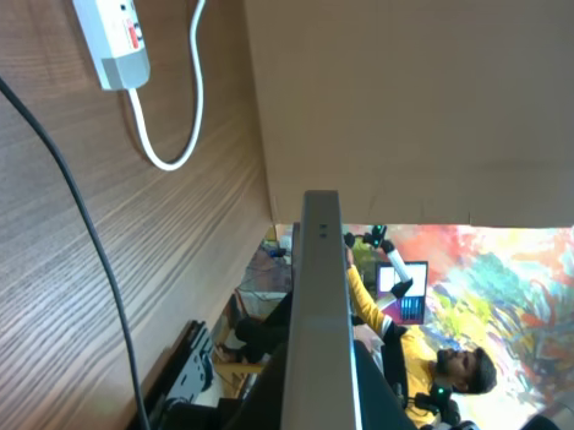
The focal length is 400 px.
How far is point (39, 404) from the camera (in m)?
0.326
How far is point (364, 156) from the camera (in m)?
0.808
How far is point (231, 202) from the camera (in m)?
0.699
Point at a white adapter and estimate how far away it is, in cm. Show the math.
Location: (127, 65)
Edge pixels: (90, 49), (141, 33)
Apparent size = √((141 - 90)² + (49 - 33)²) = 53 px
Real size ≈ 5.2 cm
Distance from the camera = focal length · real size / apparent size = 400 · 5.2 / 53 = 39.2 cm
